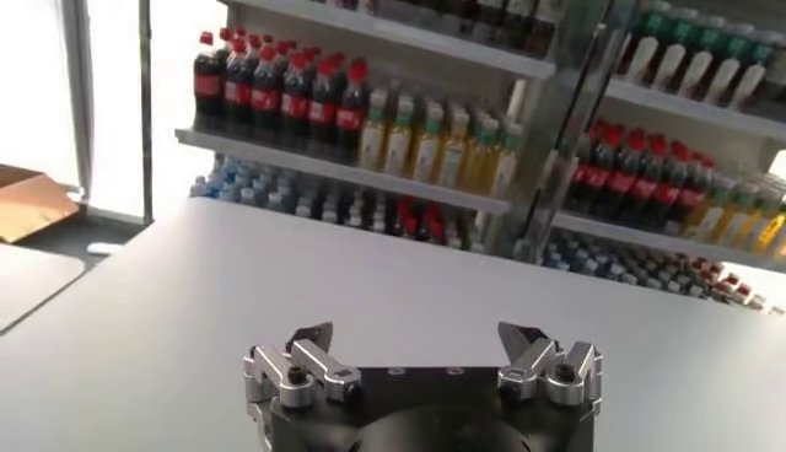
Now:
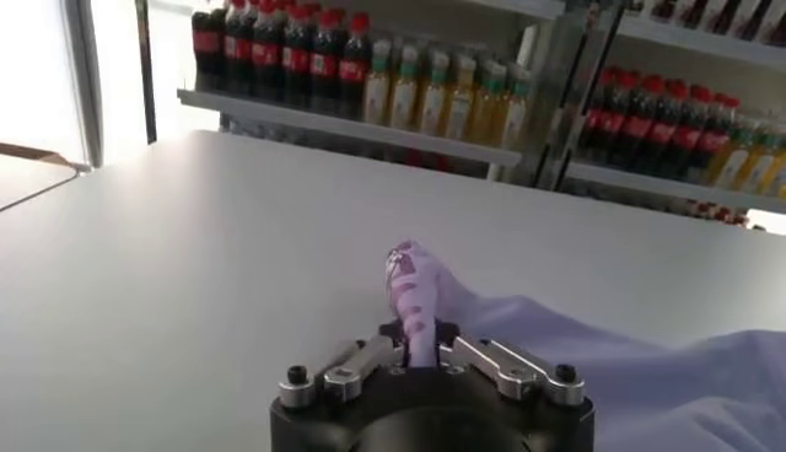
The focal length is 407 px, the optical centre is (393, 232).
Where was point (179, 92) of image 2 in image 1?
[177, 132]
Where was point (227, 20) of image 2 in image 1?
[229, 65]
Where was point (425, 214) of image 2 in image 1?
[419, 301]
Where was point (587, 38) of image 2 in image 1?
[575, 102]
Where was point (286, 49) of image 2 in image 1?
[285, 96]
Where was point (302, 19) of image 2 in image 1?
[302, 65]
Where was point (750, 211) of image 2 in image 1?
[726, 262]
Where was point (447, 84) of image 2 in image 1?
[441, 134]
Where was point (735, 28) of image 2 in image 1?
[711, 96]
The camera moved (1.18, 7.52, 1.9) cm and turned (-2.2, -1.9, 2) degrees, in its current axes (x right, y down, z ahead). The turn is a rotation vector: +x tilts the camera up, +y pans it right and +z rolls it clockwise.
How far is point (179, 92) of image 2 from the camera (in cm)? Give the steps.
Same point in image 1: (177, 132)
Lens distortion: small
Without the rotation = (177, 132) rotated by (2.2, 1.9, -2) degrees = (188, 124)
Disparity in y = 124 - 92 = 32 px
Pixels from centre = 124 - 232 = -108 px
Depth = (focal length · move down - pixels from centre · move ahead) / disparity = (407 · 7.52 - (-108) · 1.9) / 32 = (3060.64 - (-205.2)) / 32 = 3265.84 / 32 = 102.1 cm
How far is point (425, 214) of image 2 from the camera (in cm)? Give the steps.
Same point in image 1: (419, 301)
Lens distortion: small
Without the rotation = (419, 301) rotated by (2.2, 1.9, -2) degrees = (435, 284)
Disparity in y = 284 - 214 = 70 px
Pixels from centre = 284 - 232 = 52 px
Depth = (focal length · move down - pixels from centre · move ahead) / disparity = (407 · 7.52 - 52 · 1.9) / 70 = (3060.64 - 98.8) / 70 = 2961.84 / 70 = 42.3 cm
